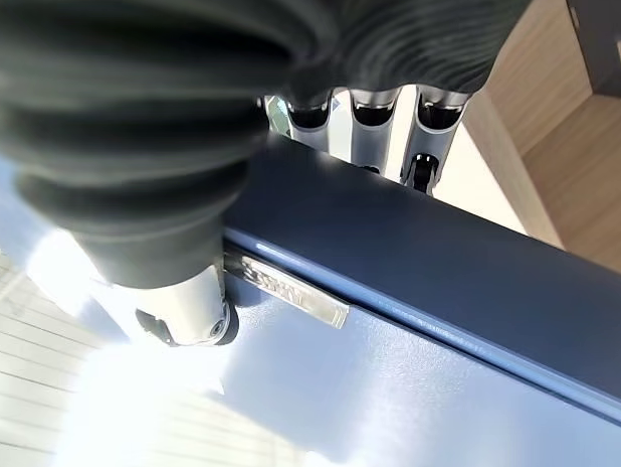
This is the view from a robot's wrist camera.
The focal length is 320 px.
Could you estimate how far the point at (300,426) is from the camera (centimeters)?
Roughly 18.1cm.

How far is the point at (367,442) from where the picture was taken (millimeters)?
Maybe 157mm.

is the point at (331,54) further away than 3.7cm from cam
Yep

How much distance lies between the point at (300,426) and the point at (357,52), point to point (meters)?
0.187m or so.

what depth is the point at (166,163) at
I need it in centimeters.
The camera is 5.5cm from the point at (166,163).

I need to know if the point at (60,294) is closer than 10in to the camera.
Yep

